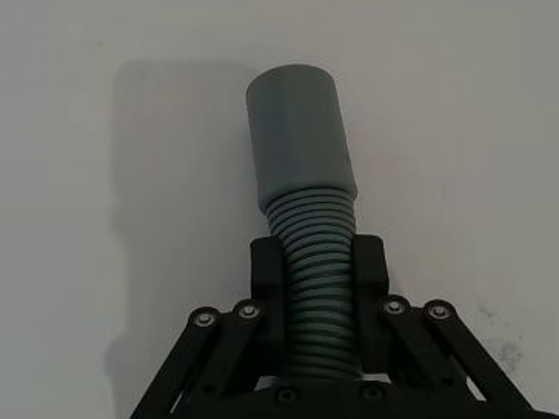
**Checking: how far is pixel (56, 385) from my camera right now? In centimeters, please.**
Depth: 15.5 centimeters.

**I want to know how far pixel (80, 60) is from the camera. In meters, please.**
Pixel (80, 60) sits about 0.194 meters away.

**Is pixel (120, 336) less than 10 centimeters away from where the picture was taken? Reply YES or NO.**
NO

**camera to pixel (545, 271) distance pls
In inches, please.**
Approximately 6.5 inches.

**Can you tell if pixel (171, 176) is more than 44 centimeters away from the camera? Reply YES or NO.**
NO

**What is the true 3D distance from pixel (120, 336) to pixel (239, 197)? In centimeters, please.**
roughly 5.0 centimeters

